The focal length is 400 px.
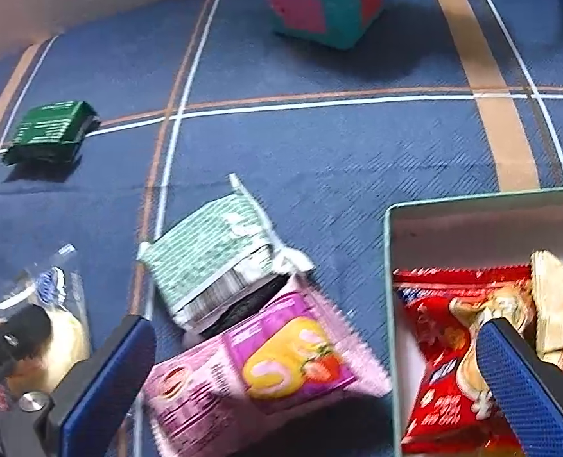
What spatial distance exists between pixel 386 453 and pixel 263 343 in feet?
0.259

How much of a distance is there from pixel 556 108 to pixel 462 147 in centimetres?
8.1

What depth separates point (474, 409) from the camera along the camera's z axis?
0.383ft

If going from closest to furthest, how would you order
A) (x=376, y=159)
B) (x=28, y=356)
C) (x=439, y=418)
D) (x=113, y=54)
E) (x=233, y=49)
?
(x=439, y=418)
(x=28, y=356)
(x=376, y=159)
(x=233, y=49)
(x=113, y=54)

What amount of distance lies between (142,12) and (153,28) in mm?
40

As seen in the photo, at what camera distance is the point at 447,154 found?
0.675 ft

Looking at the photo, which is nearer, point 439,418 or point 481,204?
point 439,418

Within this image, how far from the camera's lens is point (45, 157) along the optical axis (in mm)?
257

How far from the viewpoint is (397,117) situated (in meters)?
0.222

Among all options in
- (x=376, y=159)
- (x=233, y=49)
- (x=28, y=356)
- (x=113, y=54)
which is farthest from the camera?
(x=113, y=54)

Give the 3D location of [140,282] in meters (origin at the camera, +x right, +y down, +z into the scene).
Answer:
(-0.080, 0.031, 0.212)

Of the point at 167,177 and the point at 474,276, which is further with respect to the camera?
the point at 167,177

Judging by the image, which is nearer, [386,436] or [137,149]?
[386,436]

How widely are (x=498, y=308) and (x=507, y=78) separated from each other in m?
0.172

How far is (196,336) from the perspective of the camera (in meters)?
0.174

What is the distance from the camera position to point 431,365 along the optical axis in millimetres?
155

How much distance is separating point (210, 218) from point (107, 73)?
0.659ft

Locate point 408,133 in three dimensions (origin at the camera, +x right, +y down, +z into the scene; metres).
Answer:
(0.073, -0.055, 0.216)

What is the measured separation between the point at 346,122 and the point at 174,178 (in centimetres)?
10.9

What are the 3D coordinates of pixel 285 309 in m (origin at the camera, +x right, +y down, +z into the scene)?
(0.001, 0.033, 0.160)

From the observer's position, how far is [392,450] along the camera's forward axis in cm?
15.5

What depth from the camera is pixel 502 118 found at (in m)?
0.207

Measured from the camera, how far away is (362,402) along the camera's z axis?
167mm
